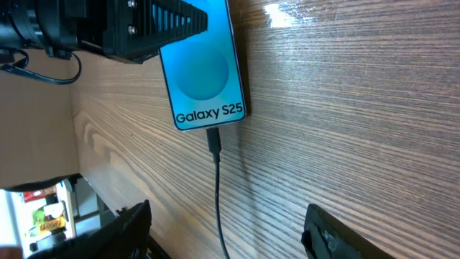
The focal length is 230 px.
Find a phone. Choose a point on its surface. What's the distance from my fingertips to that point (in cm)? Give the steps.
Where the fingertips would meet: pixel (227, 214), depth ≈ 9.5 cm
Phone: pixel (198, 58), depth ≈ 21.1 cm
Forward = object depth − fingertip depth = 21.1 − 9.5 = 11.6 cm
Right of the fingertips ≈ -2.6 cm
Down from the fingertips ≈ -9.8 cm
Distance = √(forward² + right² + down²) = √(11.6² + (-2.6)² + (-9.8)²) = 15.4 cm
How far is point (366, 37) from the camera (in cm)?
14.6
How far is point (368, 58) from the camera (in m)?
0.147
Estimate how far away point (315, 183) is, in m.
0.184
